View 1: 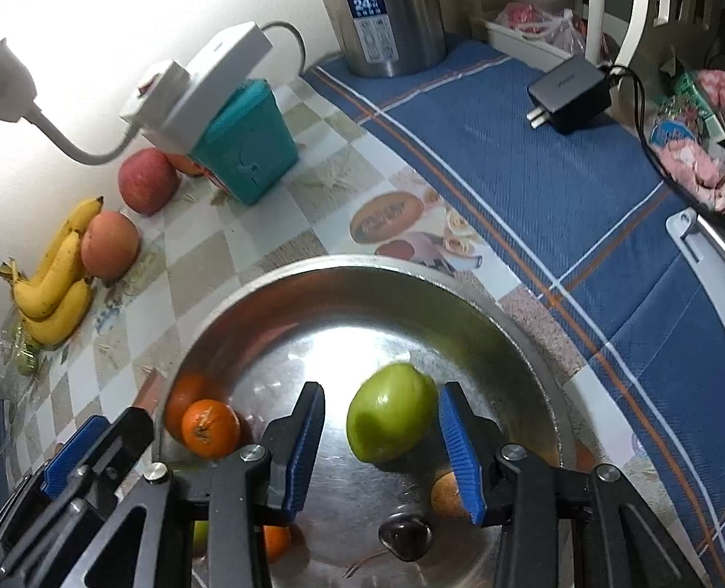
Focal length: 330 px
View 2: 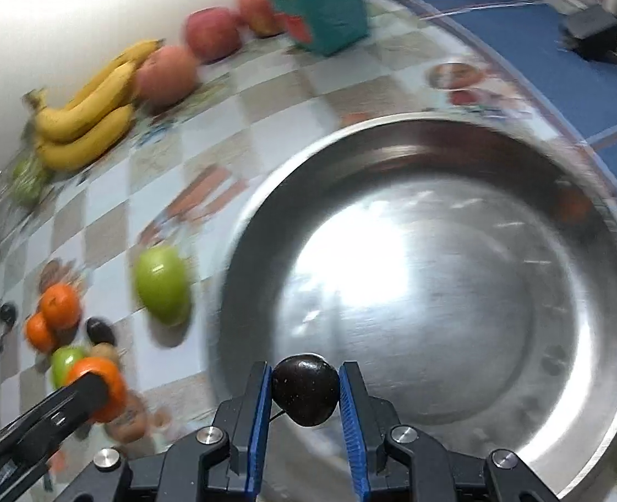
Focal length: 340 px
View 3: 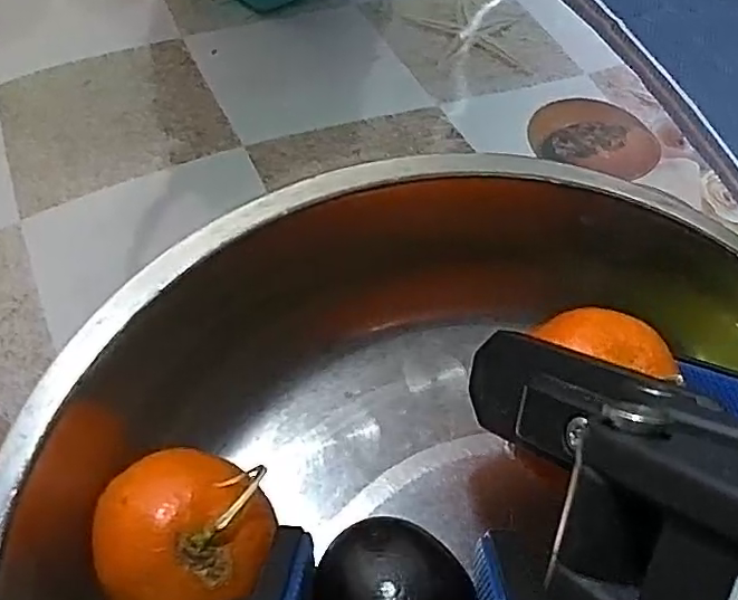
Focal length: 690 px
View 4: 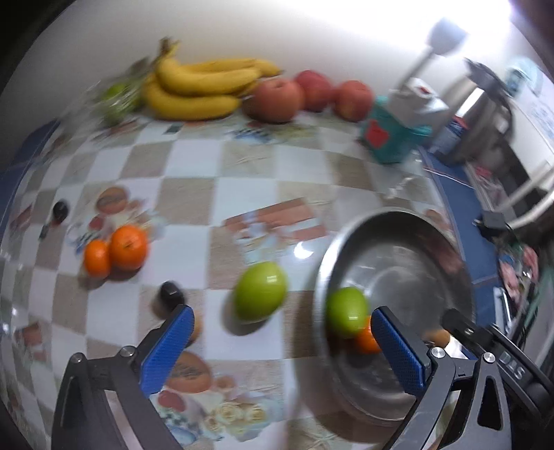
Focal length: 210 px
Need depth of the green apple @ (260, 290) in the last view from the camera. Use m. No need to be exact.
Around 0.15 m.
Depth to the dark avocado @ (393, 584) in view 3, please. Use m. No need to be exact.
Around 0.11 m.
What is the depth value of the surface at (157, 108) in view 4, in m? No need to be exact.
Around 0.23 m.
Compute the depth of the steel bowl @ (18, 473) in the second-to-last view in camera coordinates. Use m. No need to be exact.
Around 0.11 m.
